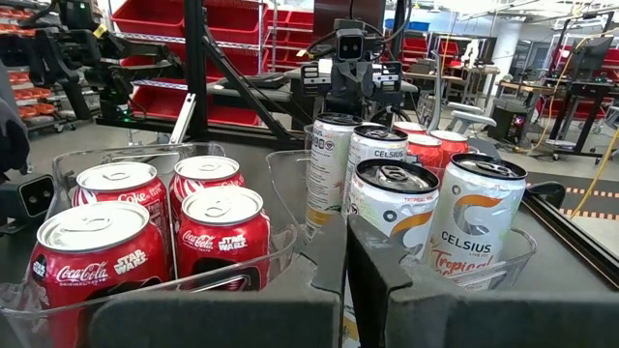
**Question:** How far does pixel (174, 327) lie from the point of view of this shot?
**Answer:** 0.03m

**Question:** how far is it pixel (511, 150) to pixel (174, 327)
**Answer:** 4.52m

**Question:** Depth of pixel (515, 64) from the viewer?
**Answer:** 4.13m

